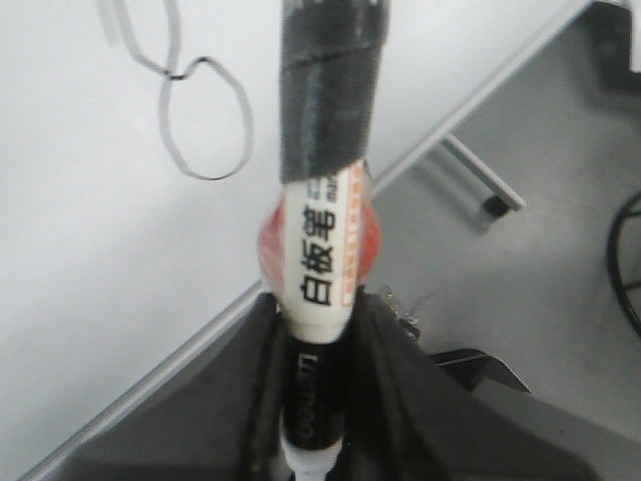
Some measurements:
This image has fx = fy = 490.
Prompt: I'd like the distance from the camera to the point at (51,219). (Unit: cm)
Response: 26.2 cm

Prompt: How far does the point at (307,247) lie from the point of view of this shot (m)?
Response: 0.094 m

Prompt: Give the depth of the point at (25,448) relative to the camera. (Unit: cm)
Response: 32.0 cm

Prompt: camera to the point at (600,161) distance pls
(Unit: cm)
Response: 142.7 cm

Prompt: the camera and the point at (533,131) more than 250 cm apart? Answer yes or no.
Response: no

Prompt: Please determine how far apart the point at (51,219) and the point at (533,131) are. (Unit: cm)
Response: 141.8 cm

